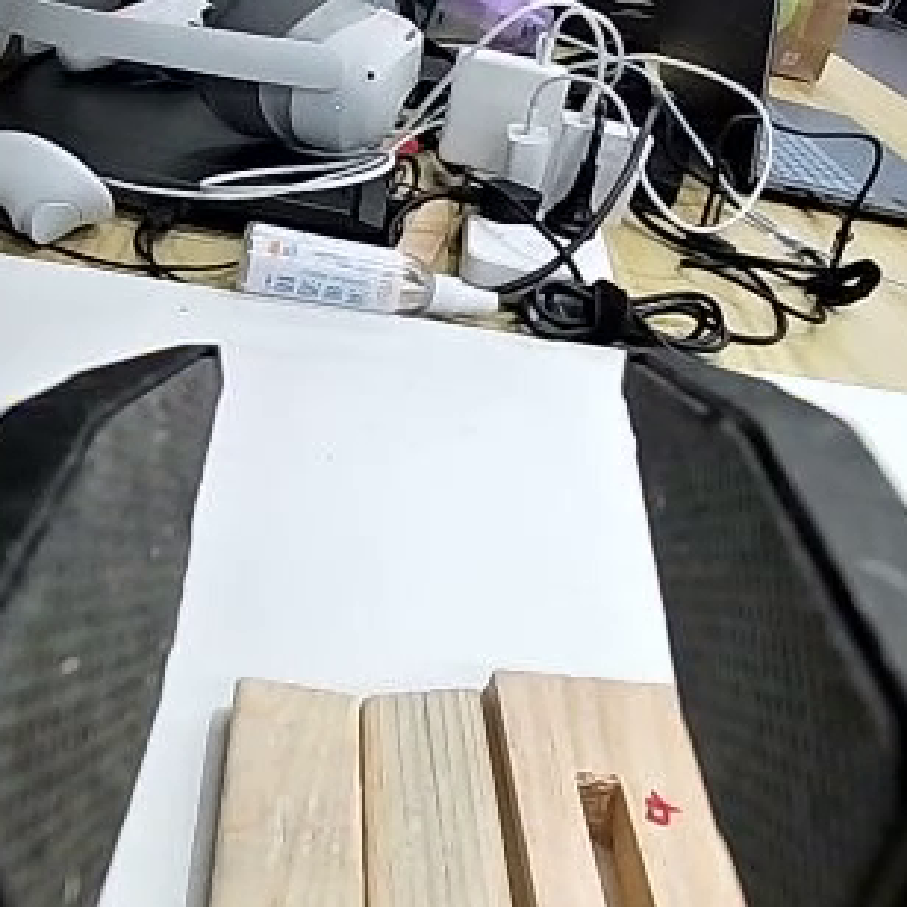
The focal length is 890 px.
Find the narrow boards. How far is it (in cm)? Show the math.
Pixel: (372, 852)
Opposite edges: (366, 862), (504, 859)
Apparent size = √((504 - 366)² + (862 - 859)²) = 138 px
Real size ≈ 3.4 cm
Depth = focal length × real size / apparent size = 890 × 3.4 / 138 = 21.9 cm
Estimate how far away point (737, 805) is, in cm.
7.2
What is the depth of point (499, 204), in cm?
55.0
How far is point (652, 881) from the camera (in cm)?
22.2
